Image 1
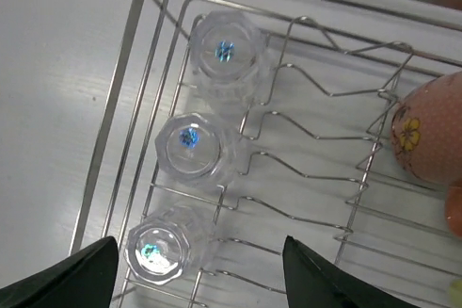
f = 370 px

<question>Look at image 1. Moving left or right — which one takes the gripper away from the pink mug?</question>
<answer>Left.</answer>
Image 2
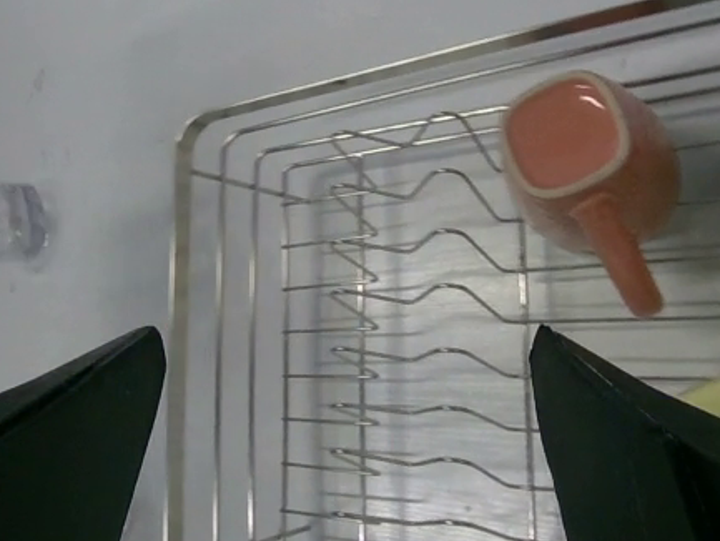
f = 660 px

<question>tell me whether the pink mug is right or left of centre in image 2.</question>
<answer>Right.</answer>
